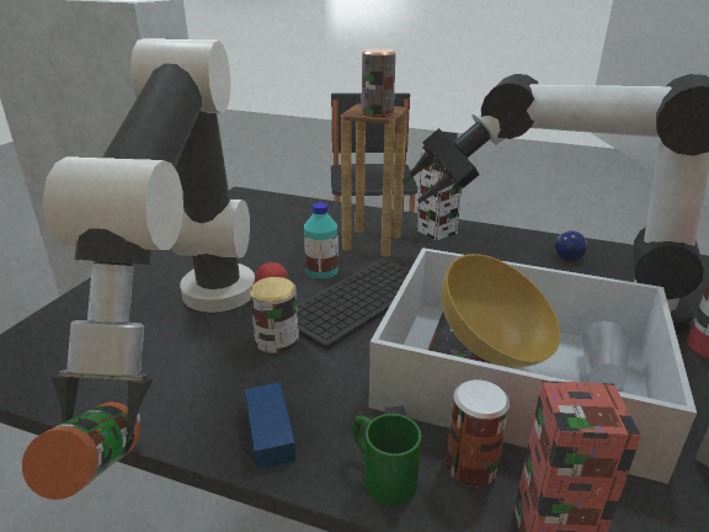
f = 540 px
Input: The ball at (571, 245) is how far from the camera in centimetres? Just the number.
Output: 116.2
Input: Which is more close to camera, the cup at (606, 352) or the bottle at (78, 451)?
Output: bottle
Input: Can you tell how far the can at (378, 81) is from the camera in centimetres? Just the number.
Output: 105.3
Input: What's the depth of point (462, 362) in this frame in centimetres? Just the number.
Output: 70.7
